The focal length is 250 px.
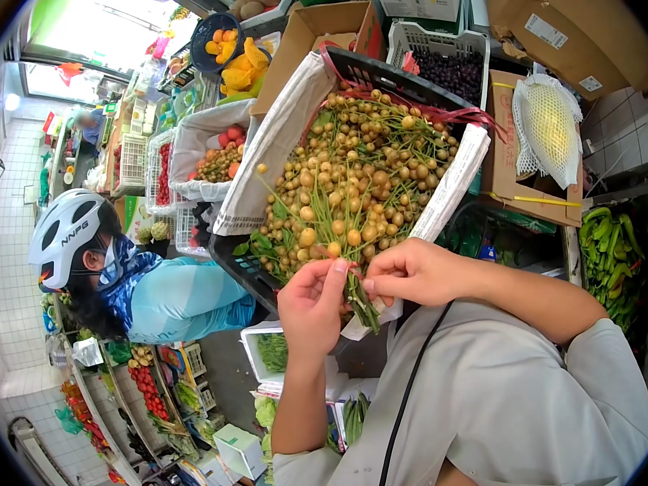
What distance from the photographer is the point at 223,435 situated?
1.948 meters

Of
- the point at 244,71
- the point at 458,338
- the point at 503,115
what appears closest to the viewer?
the point at 458,338

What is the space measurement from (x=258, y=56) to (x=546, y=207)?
1243 mm

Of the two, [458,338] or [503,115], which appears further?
[503,115]

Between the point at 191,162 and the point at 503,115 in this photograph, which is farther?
the point at 191,162

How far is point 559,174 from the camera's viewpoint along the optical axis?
1.503ft

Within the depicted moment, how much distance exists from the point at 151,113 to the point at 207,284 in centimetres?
279.0

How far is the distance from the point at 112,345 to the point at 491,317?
3202 mm

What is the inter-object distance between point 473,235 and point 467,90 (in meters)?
0.661

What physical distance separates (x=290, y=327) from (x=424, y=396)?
0.578ft

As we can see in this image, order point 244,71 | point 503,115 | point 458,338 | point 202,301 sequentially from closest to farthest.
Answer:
1. point 458,338
2. point 202,301
3. point 503,115
4. point 244,71

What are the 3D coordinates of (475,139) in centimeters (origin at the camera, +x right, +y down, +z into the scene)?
(22.6, -15.5, 29.9)

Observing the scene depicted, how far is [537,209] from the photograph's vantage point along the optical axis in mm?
552

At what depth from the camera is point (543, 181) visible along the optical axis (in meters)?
0.583

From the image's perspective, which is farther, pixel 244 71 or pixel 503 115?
pixel 244 71

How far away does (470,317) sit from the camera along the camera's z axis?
0.946 feet

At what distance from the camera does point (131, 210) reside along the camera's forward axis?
6.085ft

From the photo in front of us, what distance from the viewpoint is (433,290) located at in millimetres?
257

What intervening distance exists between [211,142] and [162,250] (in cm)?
63.3

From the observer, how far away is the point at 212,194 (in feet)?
2.744

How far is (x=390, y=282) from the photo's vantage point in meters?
0.275

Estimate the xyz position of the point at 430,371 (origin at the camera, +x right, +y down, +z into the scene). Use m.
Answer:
(0.127, 0.154, 0.250)

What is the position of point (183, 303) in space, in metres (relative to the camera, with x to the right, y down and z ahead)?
(-0.302, 0.129, 0.461)
